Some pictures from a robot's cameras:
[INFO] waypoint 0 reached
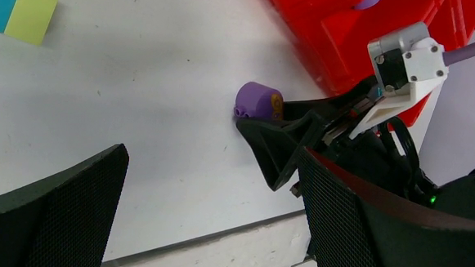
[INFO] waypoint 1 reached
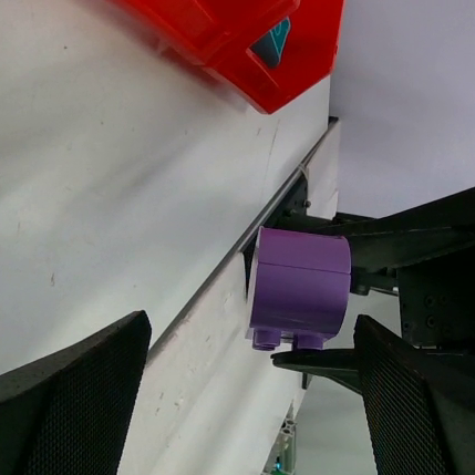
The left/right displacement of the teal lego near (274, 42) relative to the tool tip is 1 cm to the right.
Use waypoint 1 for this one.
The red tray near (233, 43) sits 18 cm from the gripper's fingertips.
